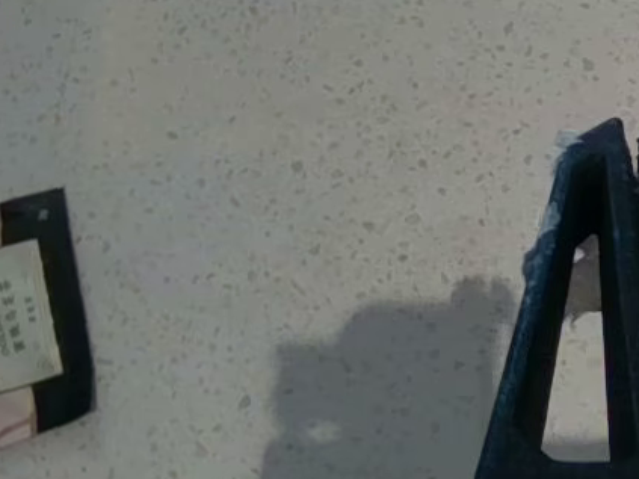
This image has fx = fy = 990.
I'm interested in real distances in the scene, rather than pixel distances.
[INFO] line length the spot at pixel (x=429, y=56) to the spot at pixel (x=186, y=130): 0.10 meters
[INFO] the spot at pixel (x=14, y=343) depth estimate: 0.40 meters
[INFO] range to the spot at pixel (x=73, y=100): 0.42 meters
[INFO] measured depth of the spot at pixel (x=189, y=322): 0.38 meters
[INFO] dist the spot at pixel (x=189, y=322) to the spot at pixel (x=14, y=343): 0.07 meters
